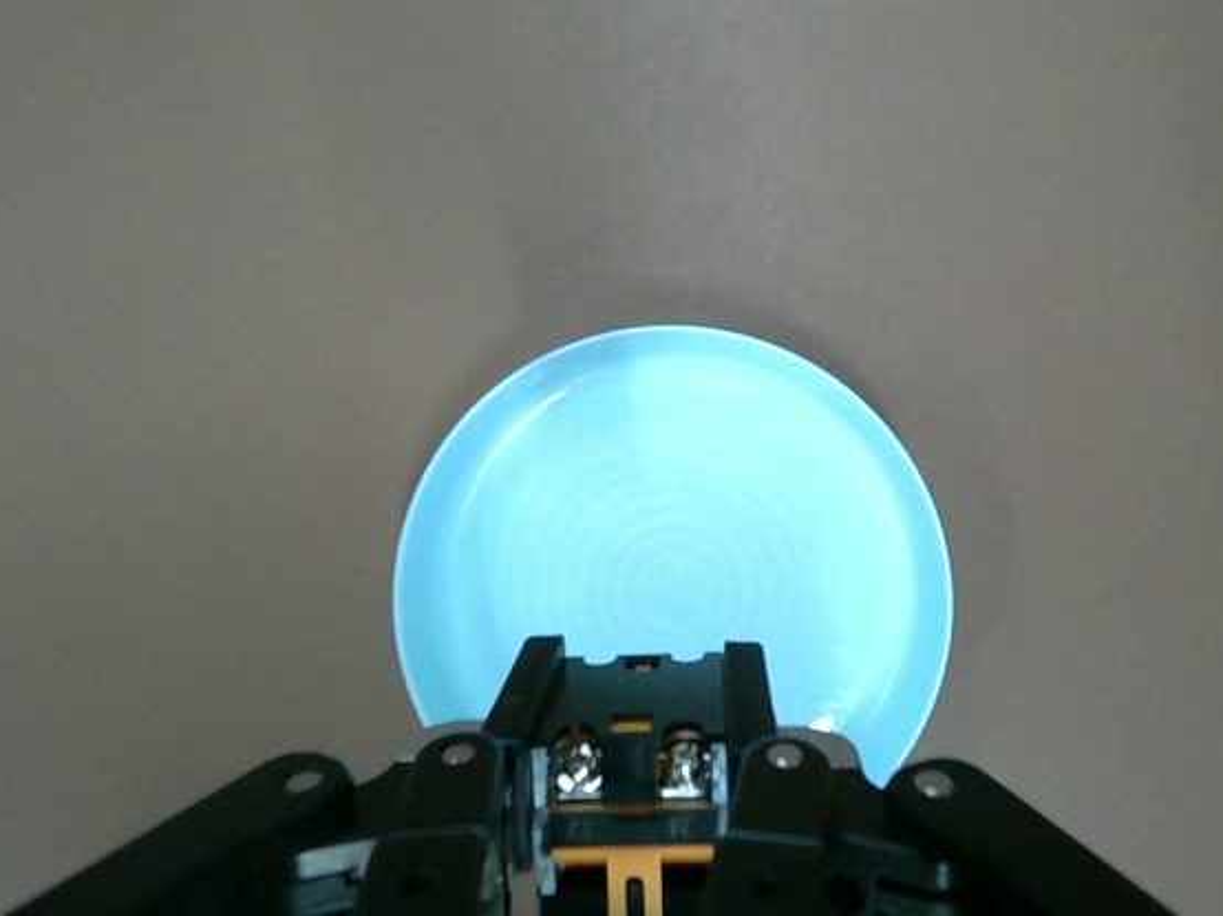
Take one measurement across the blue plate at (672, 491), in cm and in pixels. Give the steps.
Physical size ≈ 17.9 cm
Edges: (412, 506), (947, 574)
Size in the image = √((947 − 412)² + (574 − 506)²) = 539 px
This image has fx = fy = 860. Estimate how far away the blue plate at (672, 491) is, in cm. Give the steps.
Distance from the camera = focal length × physical size / size in the image = 860 × 17.9 / 539 = 28.6 cm
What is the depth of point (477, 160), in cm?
29.8
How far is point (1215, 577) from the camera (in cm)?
29.8
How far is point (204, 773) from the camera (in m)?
0.307
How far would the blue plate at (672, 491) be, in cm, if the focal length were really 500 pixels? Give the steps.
Distance from the camera = focal length × physical size / size in the image = 500 × 17.9 / 539 = 16.6 cm
